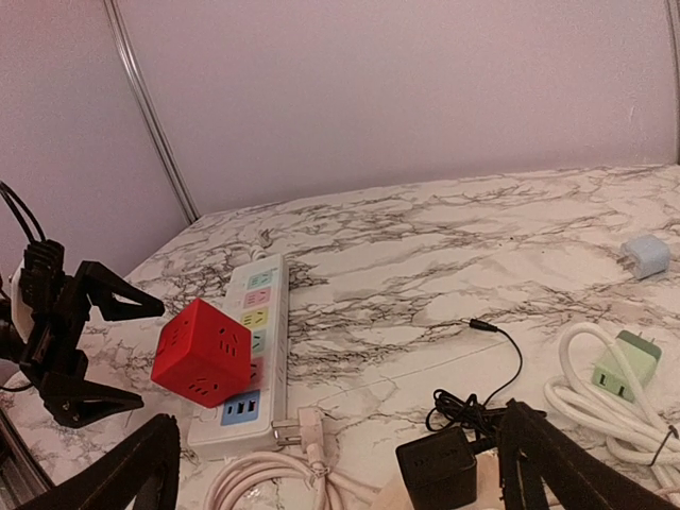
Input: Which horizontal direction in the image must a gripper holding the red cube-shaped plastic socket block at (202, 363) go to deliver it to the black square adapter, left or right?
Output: right
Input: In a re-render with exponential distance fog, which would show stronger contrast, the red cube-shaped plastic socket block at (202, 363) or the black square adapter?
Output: the black square adapter
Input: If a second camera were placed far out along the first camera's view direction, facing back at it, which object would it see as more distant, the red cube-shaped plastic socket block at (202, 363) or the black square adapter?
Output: the black square adapter
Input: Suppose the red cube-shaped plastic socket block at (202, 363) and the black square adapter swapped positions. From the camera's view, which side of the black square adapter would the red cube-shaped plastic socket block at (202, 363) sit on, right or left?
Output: right
